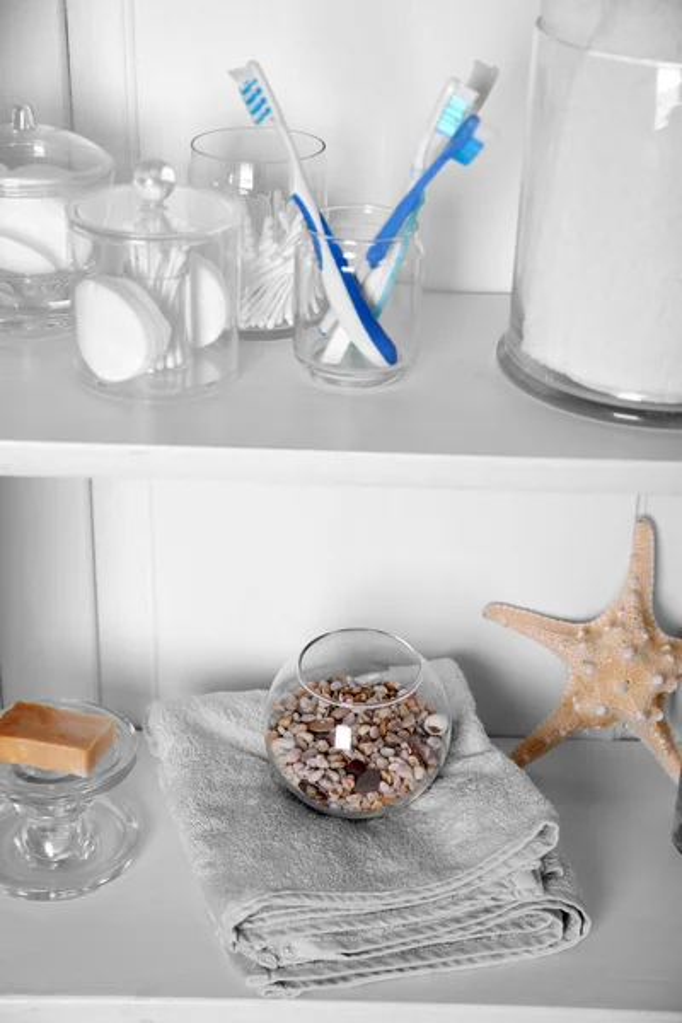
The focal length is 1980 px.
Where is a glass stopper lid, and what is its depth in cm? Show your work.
Pixel: (156, 208)
Opposite edges: (70, 207), (239, 208)
Size in pixels = √((239 - 70)² + (208 - 207)²) = 169 px
Real size ≈ 9.5 cm
Distance = focal length · real size / size in pixels = 1980 · 9.5 / 169 = 111.3 cm
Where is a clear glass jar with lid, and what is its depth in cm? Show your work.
Pixel: (156, 287)
Opposite edges: (152, 161), (157, 398)
Size in pixels = √((157 - 152)² + (398 - 161)²) = 237 px
Real size ≈ 13.1 cm
Distance = focal length · real size / size in pixels = 1980 · 13.1 / 237 = 109.4 cm
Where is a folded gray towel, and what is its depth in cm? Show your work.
Pixel: (362, 868)
Opposite edges: (171, 807), (583, 913)
Size in pixels = √((583 - 171)² + (913 - 807)²) = 425 px
Real size ≈ 26.5 cm
Distance = focal length · real size / size in pixels = 1980 · 26.5 / 425 = 123.5 cm
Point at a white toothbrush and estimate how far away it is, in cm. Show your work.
Pixel: (316, 222)
Opposite edges: (248, 65), (381, 365)
Size in pixels = √((381 - 248)² + (365 - 65)²) = 328 px
Real size ≈ 18.1 cm
Distance = focal length · real size / size in pixels = 1980 · 18.1 / 328 = 109.3 cm
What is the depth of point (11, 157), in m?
1.16
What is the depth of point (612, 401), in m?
1.08
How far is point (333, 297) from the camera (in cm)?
109.3
